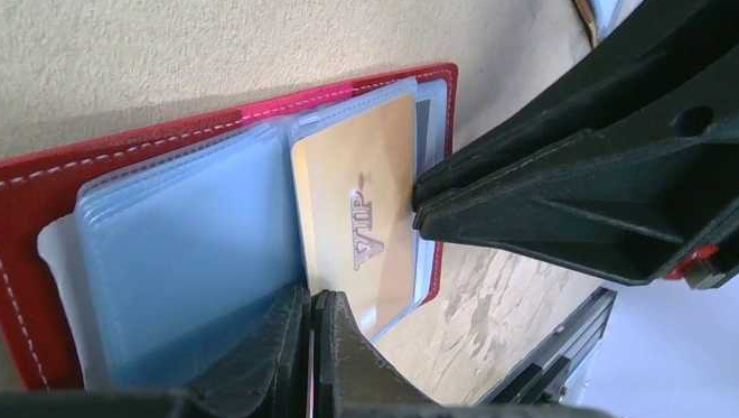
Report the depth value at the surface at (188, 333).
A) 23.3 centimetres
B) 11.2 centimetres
B)
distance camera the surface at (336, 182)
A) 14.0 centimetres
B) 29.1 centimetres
A)
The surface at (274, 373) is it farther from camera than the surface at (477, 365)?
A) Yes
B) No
B)
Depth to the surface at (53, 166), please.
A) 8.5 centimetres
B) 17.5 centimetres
A)
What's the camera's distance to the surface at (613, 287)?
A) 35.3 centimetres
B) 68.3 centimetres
B)
